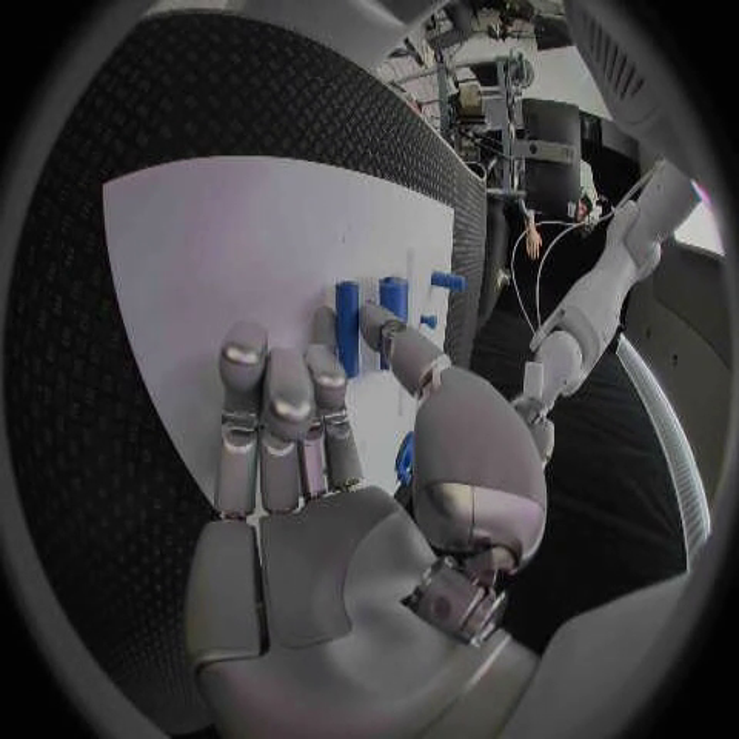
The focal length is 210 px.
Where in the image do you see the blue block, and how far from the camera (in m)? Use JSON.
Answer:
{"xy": [348, 327], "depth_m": 0.135}

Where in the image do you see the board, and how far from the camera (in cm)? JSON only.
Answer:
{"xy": [214, 262], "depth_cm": 7.8}

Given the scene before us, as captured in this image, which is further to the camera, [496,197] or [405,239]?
[496,197]

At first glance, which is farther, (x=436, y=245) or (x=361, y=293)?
(x=436, y=245)

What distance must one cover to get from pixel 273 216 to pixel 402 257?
0.135 meters

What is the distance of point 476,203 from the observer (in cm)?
39.0

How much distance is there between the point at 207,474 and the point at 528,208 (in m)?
1.367

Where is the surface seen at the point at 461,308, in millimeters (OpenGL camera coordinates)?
(216, 107, -426)

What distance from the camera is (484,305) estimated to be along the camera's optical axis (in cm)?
111.0

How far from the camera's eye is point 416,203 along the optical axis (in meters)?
0.194

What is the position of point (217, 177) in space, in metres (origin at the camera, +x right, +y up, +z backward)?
(-0.070, 0.072, -0.066)

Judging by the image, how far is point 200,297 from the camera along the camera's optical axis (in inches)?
3.04

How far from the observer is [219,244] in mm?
77

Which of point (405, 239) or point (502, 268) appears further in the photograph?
point (502, 268)

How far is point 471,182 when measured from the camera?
0.343 meters

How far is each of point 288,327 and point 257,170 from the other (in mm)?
75

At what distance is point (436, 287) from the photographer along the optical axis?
0.273m

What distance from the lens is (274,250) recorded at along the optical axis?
3.96 inches

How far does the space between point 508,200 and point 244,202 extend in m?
1.299
